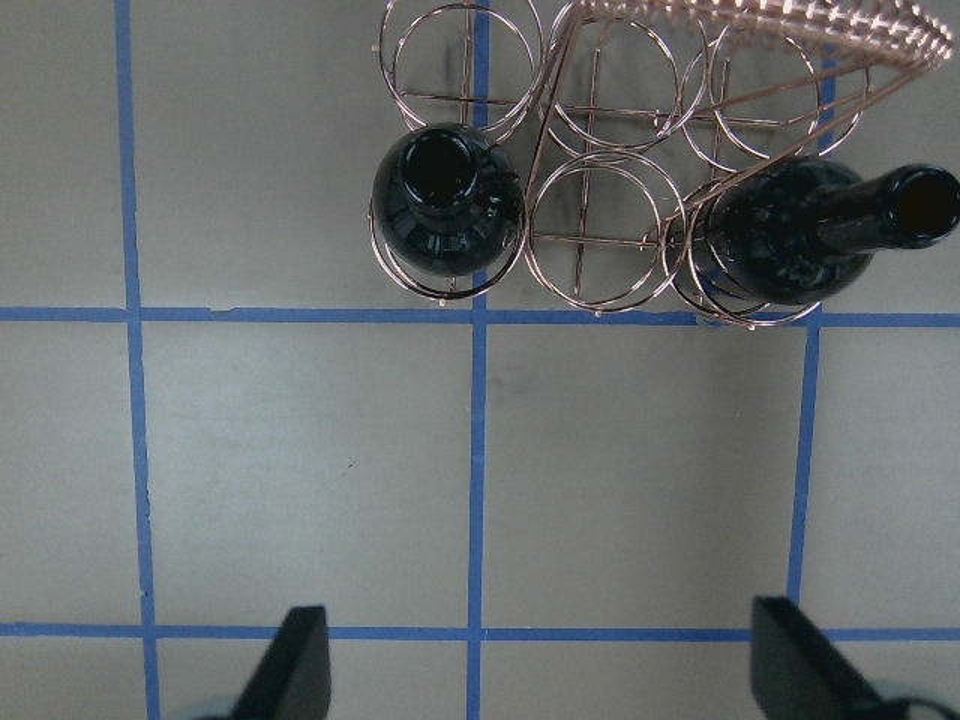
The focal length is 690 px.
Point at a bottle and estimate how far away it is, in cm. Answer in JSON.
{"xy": [447, 195], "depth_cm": 23.3}
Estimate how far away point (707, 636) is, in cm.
52.4
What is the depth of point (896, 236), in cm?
24.2
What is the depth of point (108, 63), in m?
0.47
